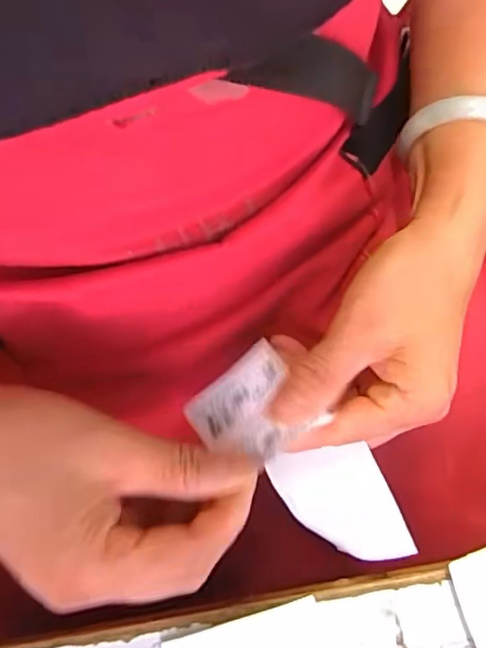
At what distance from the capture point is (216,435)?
26.6 centimetres

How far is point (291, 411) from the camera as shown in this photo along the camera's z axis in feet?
0.775

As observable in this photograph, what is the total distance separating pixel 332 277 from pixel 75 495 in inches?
7.00

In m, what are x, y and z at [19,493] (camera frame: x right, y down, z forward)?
(-0.078, 0.061, 0.213)

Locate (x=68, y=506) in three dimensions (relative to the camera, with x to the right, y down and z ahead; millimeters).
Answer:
(-61, 66, 214)

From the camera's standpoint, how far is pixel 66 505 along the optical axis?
21.3 cm

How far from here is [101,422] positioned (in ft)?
0.759

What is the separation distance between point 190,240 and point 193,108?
2.34 inches

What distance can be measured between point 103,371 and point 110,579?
0.106 meters

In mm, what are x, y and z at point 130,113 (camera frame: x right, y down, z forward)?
(-39, -74, 221)

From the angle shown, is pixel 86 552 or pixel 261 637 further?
pixel 261 637

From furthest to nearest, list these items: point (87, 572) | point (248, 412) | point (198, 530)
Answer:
point (248, 412) > point (198, 530) > point (87, 572)

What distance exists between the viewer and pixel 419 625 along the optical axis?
0.266 m

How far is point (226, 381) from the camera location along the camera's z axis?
277mm

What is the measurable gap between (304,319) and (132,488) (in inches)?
5.33

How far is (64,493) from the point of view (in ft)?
0.707

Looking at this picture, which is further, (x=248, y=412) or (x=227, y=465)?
(x=248, y=412)

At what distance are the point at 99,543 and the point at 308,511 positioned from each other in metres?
0.111

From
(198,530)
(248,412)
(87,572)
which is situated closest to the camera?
(87,572)

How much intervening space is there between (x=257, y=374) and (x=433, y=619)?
148 mm

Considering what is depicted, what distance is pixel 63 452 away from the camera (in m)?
0.222

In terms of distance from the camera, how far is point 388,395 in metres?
0.247
